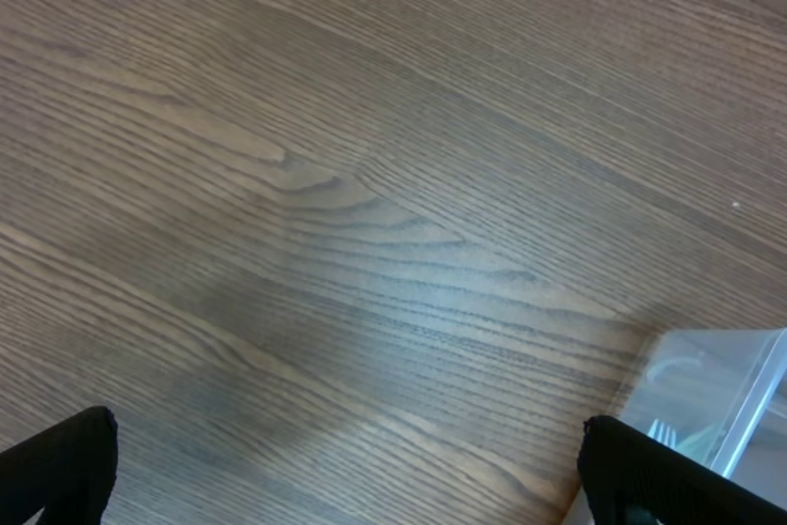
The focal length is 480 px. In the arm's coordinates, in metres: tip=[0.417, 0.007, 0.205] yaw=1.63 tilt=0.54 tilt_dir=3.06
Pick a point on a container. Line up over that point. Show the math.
Container: pixel (725, 391)
Spot straight below the gripper: (322, 343)
Offset right in the picture: about 0.204 m
Offset up in the picture: about -0.018 m
Picture right, in the arm's axes = (cos(yaw), sin(yaw)) = (cos(1.63), sin(1.63)) = (-0.059, 0.998)
Picture up, in the arm's axes = (-sin(yaw), cos(yaw)) = (-0.998, -0.059)
Move = offset right * picture right + offset up * picture up = 0.204 * (-0.059, 0.998) + (-0.018) * (-0.998, -0.059) = (0.006, 0.205) m
Goal = tip + move = (0.417, 0.007) + (0.006, 0.205) = (0.423, 0.212) m
Length of the move = sqrt(0.006^2 + 0.205^2) = 0.205 m
Lined up to begin with (within 0.02 m)? 0.205 >= 0.02, so no
